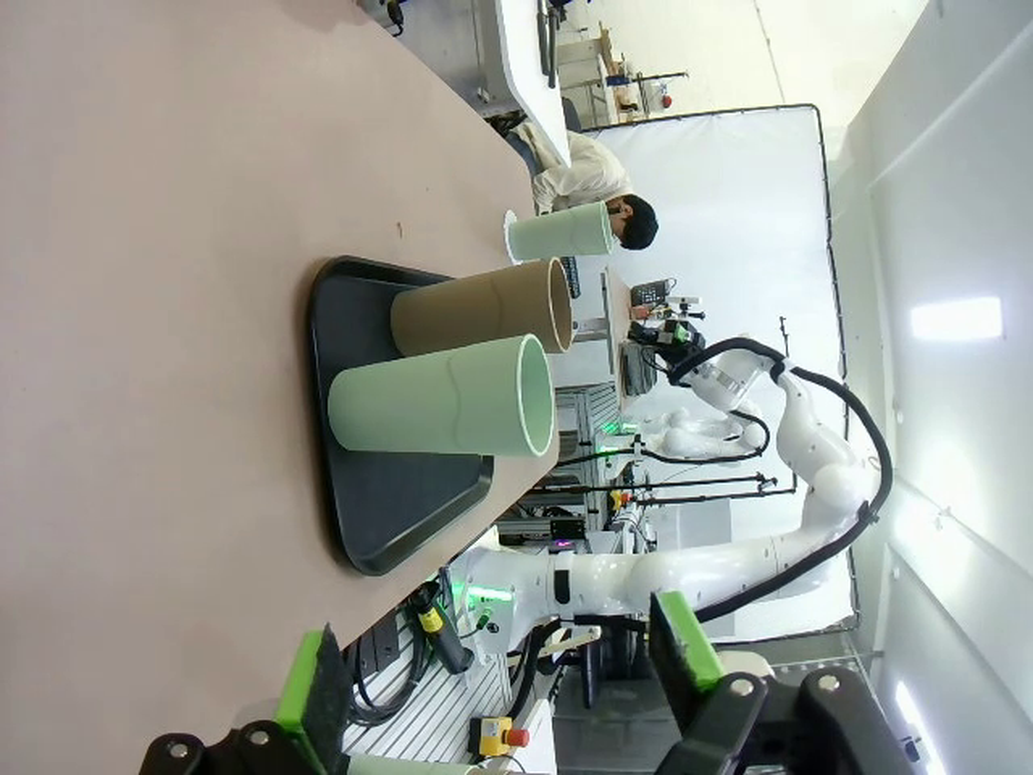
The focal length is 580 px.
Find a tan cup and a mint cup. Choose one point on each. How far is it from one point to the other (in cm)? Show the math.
Tan cup: pixel (522, 299), depth ≈ 48.4 cm
Mint cup: pixel (478, 399), depth ≈ 38.5 cm
Offset in the image plane ≈ 8.9 cm
Depth offset = 48.4 - 38.5 = 9.9 cm
Straight-line distance = √(offset in the image plane² + depth offset²) = √(8.9² + 9.9²) = 13.3 cm
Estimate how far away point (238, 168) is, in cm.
34.9
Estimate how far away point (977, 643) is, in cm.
198.2
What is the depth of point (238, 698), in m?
0.308
